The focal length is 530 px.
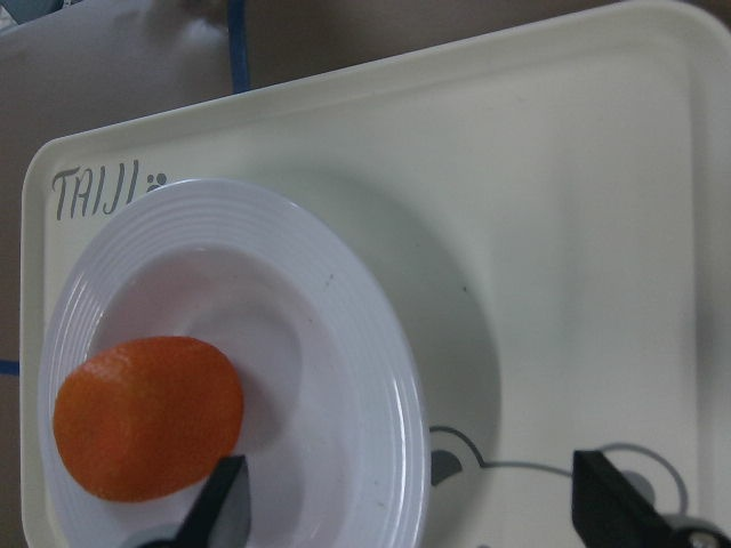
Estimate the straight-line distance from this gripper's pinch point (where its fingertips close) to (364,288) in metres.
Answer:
0.067

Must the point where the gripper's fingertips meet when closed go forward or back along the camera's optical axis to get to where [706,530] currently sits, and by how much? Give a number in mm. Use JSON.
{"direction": "back", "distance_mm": 59}

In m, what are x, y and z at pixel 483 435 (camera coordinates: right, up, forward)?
(0.046, -0.064, 0.210)

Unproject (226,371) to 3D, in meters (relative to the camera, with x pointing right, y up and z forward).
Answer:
(-0.065, -0.045, 0.244)

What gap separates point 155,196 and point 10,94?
21.5 cm

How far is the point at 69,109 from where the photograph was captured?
1.109 ft

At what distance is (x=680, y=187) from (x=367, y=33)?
145mm

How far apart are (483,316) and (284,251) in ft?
0.277

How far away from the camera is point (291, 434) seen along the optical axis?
0.251m

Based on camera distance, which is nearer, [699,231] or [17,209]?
[699,231]

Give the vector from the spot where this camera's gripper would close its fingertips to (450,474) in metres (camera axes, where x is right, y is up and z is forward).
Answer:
(0.022, -0.024, 0.056)

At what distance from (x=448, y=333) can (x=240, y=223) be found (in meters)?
0.100

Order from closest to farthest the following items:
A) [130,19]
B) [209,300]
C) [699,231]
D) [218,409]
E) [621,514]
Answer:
1. [621,514]
2. [699,231]
3. [218,409]
4. [209,300]
5. [130,19]

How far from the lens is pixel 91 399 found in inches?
8.19

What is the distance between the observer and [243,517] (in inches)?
5.48

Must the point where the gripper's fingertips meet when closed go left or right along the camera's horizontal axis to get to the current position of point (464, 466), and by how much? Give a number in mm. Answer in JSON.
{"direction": "right", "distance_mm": 27}

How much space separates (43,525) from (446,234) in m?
0.316

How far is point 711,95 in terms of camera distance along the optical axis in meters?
0.176

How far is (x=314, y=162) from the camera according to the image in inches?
9.76

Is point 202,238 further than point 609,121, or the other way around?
point 202,238

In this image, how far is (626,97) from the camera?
0.187 m

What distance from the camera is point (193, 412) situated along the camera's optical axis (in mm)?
221

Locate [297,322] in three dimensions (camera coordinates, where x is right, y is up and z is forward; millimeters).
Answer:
(-33, -23, 248)

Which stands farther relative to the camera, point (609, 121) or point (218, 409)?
point (218, 409)

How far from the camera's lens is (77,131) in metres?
0.334

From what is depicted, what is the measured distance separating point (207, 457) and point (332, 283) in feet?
0.312

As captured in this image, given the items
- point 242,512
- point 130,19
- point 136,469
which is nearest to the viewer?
point 242,512
